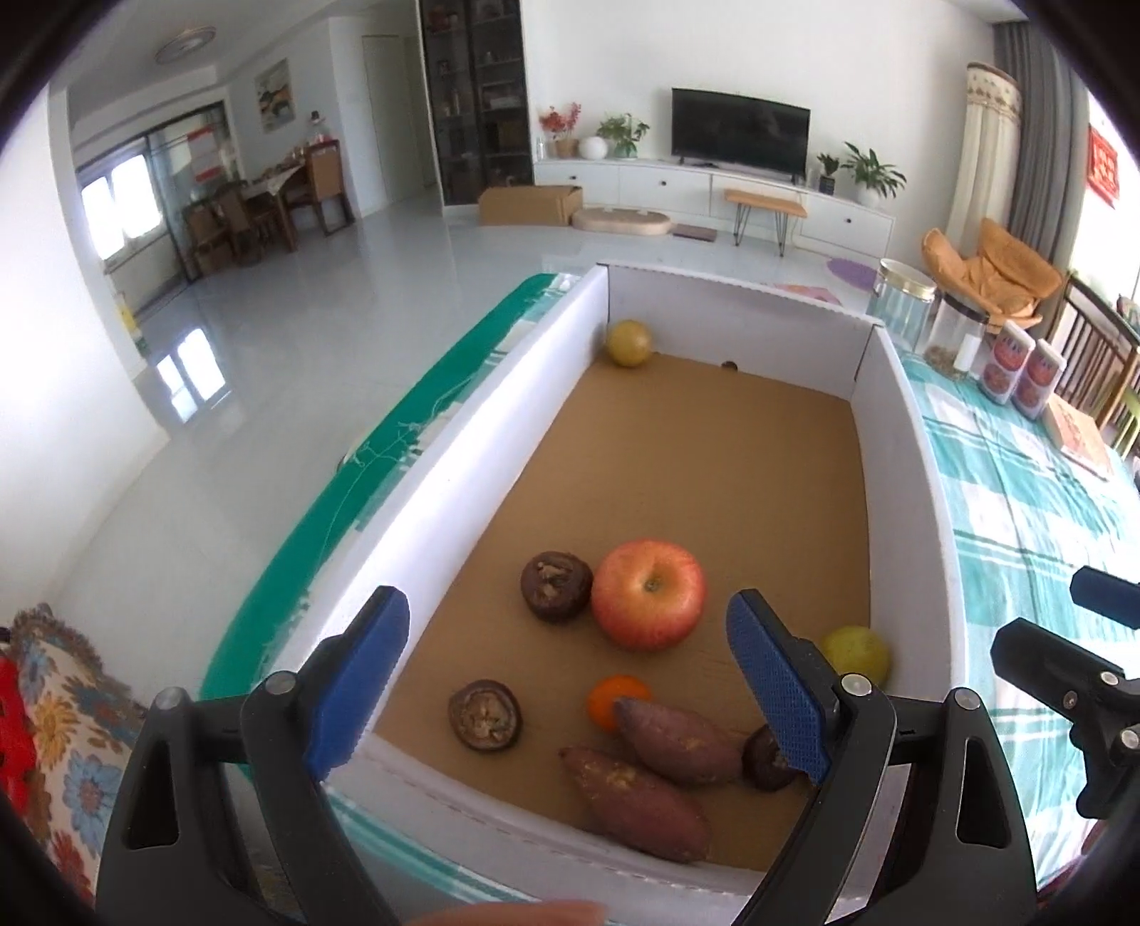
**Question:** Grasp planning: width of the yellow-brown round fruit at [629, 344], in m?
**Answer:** About 0.051 meters

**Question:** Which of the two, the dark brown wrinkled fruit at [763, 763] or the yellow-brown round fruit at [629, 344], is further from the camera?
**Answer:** The yellow-brown round fruit

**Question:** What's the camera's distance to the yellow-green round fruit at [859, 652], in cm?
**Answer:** About 19.4 centimeters

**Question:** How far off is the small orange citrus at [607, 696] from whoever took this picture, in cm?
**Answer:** About 21.2 centimeters

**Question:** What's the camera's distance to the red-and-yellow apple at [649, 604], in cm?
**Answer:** About 22.5 centimeters

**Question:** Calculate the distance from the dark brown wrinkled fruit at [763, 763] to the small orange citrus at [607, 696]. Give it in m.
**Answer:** About 0.095 meters

